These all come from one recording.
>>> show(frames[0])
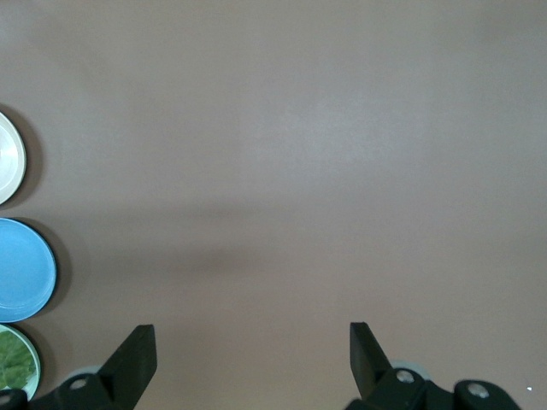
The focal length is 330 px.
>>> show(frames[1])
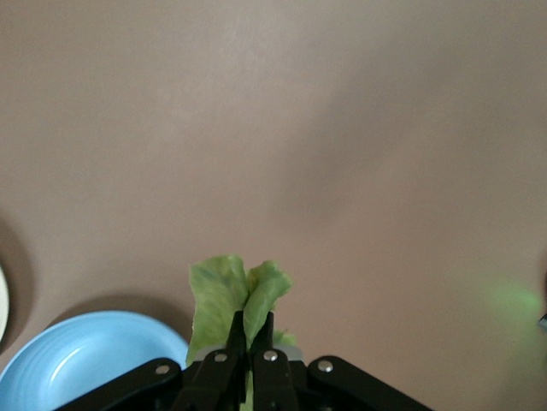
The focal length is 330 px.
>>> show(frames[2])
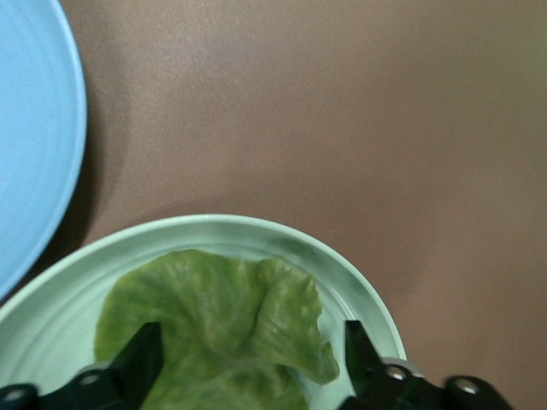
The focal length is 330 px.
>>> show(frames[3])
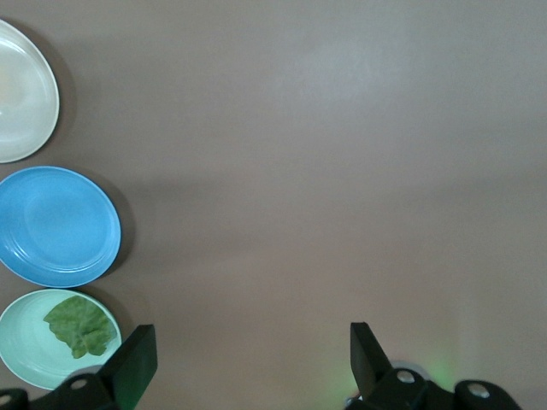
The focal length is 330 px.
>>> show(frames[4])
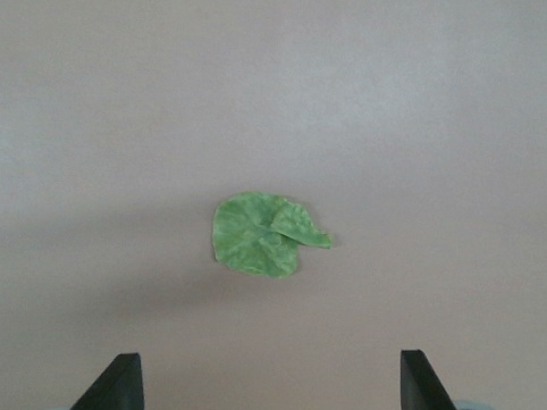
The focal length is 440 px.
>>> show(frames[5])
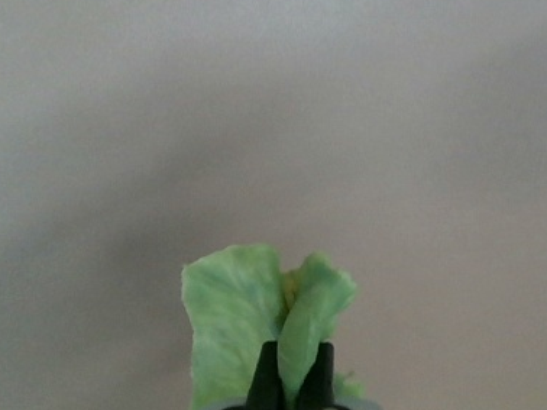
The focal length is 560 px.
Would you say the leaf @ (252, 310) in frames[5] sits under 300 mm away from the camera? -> yes
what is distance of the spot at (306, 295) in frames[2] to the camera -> Maybe 143 mm.
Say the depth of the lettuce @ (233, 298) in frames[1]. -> 151 mm from the camera.
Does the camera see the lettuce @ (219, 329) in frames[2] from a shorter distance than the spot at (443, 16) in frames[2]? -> yes
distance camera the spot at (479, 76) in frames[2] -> Depth: 209 mm.
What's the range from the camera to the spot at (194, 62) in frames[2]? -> About 160 mm from the camera.
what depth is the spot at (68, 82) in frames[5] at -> Its depth is about 337 mm.
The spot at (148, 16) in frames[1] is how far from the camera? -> Approximately 337 mm.
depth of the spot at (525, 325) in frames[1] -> 516 mm.
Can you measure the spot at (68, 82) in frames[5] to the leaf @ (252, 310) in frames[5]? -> The distance is about 240 mm.
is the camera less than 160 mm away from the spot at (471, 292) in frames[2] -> no
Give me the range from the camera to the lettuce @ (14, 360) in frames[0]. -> I'd estimate 621 mm.
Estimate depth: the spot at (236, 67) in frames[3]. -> That's 496 mm.
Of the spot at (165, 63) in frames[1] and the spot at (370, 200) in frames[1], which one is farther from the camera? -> My answer is the spot at (370, 200) in frames[1].
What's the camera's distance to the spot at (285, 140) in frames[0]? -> It's roughly 600 mm from the lens.
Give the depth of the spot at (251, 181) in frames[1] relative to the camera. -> 382 mm.
